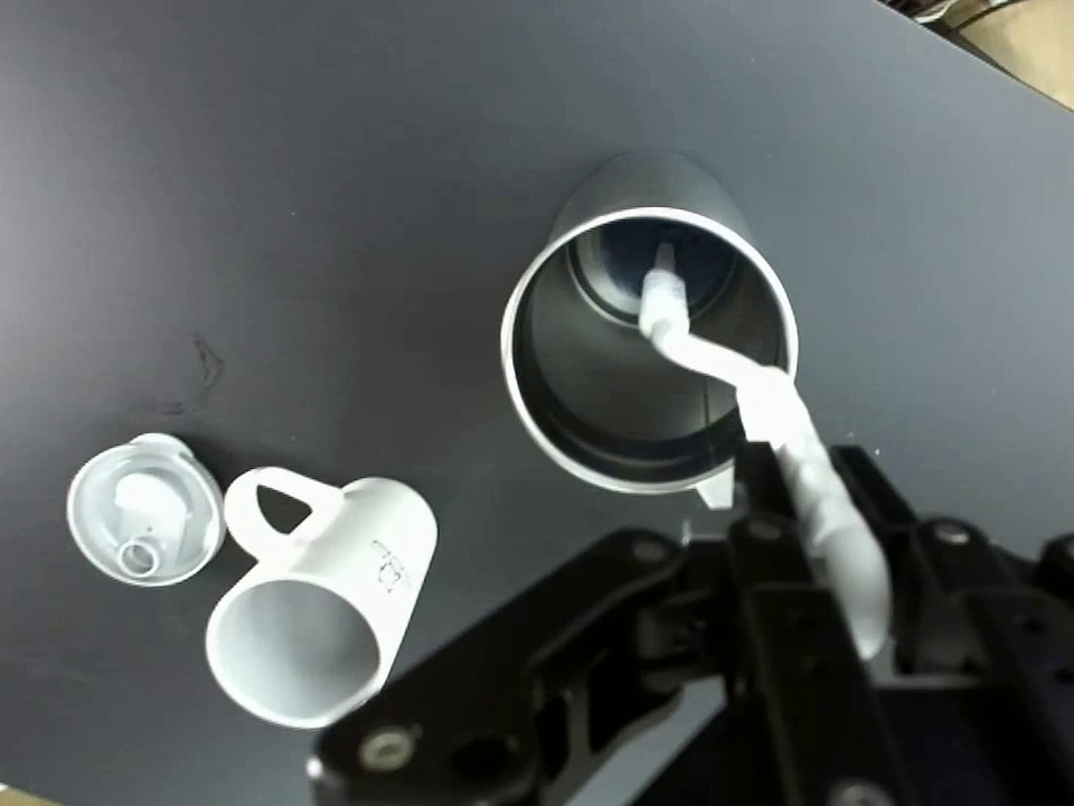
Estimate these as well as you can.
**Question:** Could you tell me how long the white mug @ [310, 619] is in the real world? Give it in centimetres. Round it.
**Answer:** About 13 cm.

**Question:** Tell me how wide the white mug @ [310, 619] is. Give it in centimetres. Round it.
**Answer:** 8 cm wide.

